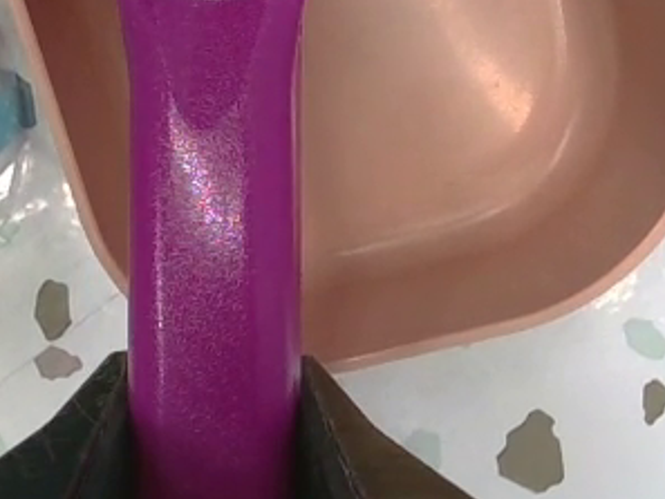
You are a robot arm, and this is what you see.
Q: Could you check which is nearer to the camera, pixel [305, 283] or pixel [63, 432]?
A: pixel [63, 432]
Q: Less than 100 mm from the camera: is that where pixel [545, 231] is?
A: No
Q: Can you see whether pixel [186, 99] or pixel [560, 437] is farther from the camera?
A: pixel [560, 437]
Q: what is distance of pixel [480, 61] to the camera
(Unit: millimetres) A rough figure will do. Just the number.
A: 178
